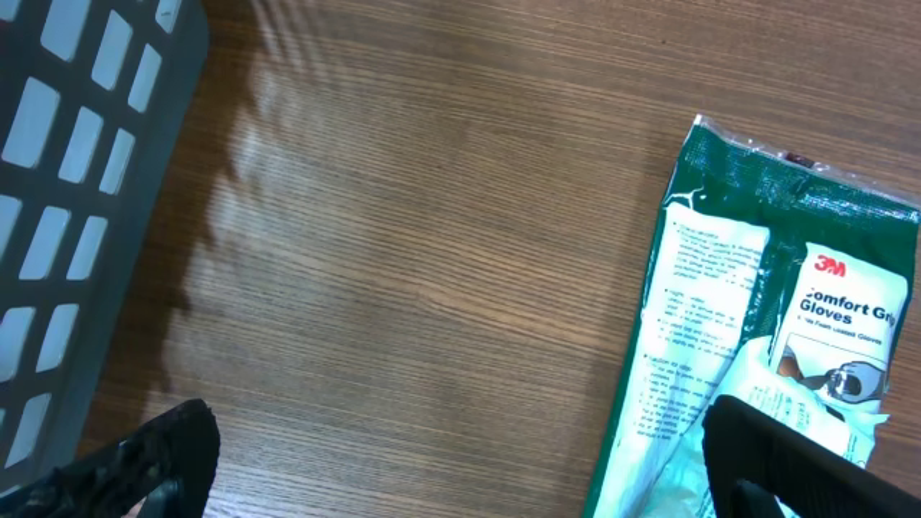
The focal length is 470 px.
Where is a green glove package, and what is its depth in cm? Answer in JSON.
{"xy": [777, 346], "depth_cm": 22.9}
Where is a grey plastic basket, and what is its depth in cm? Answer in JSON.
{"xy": [72, 173], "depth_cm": 16.5}
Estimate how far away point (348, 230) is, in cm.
24.1
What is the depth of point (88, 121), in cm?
16.6
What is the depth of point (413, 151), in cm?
24.5
